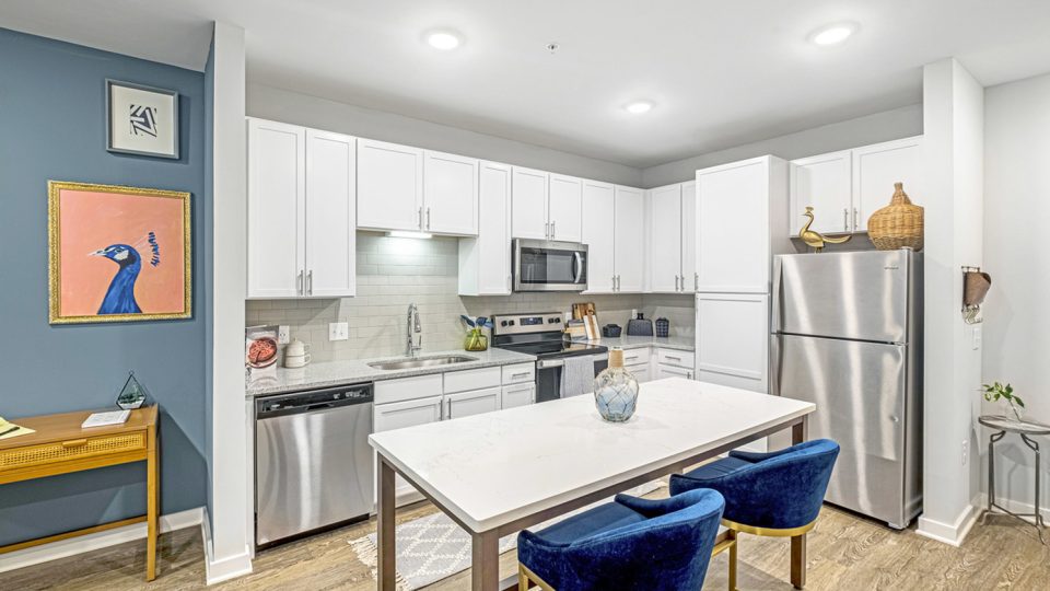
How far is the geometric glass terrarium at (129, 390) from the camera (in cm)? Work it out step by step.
Edges: (131, 371), (131, 409)
Real size ≈ 21.1 cm
Apparent size = 409 - 371 = 38 px
Focal length ≈ 510 px
Depth = focal length × real size / apparent size = 510 × 21.1 / 38 = 283.2 cm
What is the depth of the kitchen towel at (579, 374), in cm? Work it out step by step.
Edges: (577, 356), (577, 396)
Real size ≈ 30.8 cm
Apparent size = 396 - 356 = 40 px
Depth = focal length × real size / apparent size = 510 × 30.8 / 40 = 392.7 cm
